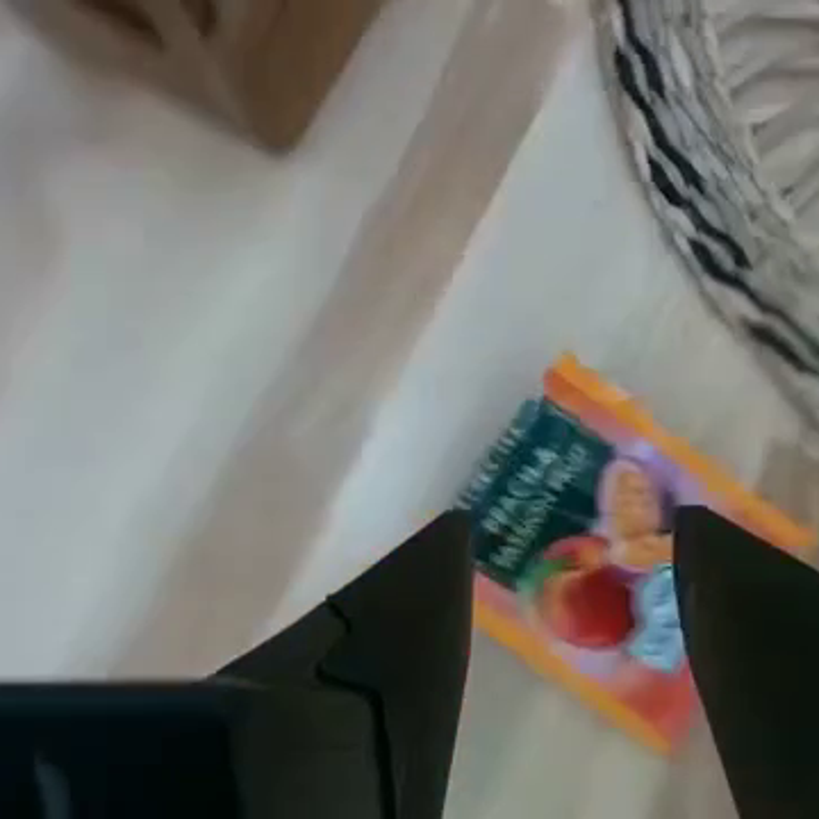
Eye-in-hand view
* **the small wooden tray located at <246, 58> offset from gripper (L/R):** Left 6.8 centimetres.
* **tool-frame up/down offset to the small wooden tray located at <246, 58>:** Up 7.4 centimetres.
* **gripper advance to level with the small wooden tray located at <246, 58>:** 7.9 centimetres.
